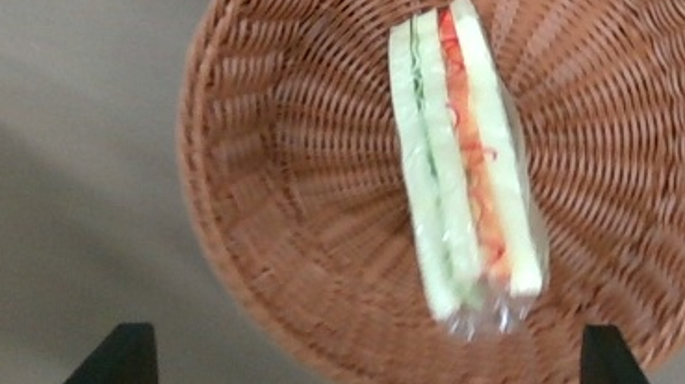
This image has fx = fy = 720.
Report the depth value at the basket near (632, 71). (Unit: centimeters) Write numbers in words.
=> thirty-eight centimetres
Should the end effector go left or right so it's aligned with the basket?
=> right
What up/down adjustment of the end effector, in its own frame, centers it on the basket in centimeters? Write numbers in words.
=> up by three centimetres
